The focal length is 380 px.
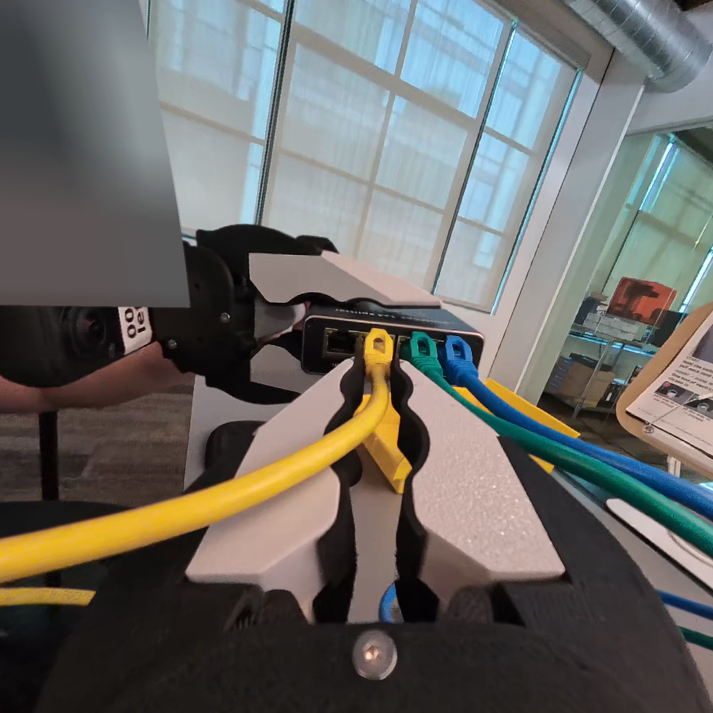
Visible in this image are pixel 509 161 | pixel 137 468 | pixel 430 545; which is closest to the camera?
pixel 430 545

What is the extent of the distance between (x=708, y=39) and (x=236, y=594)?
13.710 ft

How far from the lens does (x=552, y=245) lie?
3.408 m

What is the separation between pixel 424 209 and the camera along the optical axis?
3186 mm

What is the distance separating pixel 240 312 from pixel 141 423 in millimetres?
1825

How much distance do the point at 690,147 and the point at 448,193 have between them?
2805 mm

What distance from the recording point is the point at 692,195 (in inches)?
160.98

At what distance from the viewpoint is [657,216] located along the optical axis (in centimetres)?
405.4

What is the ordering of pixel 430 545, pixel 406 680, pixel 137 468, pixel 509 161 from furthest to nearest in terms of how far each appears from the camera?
pixel 509 161
pixel 137 468
pixel 430 545
pixel 406 680

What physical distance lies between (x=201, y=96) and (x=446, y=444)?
9.970 ft

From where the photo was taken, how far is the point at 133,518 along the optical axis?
0.193 feet

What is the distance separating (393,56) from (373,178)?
0.746 meters

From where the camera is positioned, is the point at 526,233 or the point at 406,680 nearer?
the point at 406,680

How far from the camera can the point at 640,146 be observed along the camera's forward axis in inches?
123.77

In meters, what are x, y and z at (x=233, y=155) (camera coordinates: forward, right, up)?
(2.654, -0.782, 1.284)

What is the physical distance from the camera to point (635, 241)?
4063 millimetres

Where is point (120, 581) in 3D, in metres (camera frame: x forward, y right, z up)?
(0.063, -0.039, -0.038)

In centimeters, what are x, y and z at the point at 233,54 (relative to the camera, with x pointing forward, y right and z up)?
(250.6, -71.6, 178.6)

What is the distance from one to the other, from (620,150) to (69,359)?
416.2 centimetres

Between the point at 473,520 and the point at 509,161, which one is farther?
the point at 509,161

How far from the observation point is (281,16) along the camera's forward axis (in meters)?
2.523

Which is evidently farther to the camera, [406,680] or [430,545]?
[430,545]

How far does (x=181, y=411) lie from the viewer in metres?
1.942
